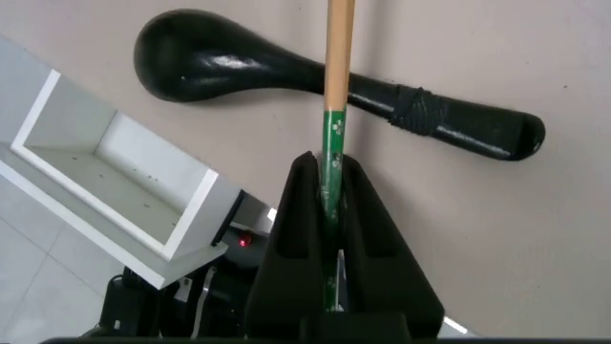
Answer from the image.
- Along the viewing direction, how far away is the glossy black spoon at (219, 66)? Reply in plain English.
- Maybe 0.118 m.
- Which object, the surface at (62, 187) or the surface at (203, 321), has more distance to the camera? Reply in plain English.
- The surface at (203, 321) sits farther back.
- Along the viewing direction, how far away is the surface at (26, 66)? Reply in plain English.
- 1.079 m from the camera.
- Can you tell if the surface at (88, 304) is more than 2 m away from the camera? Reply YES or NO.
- NO
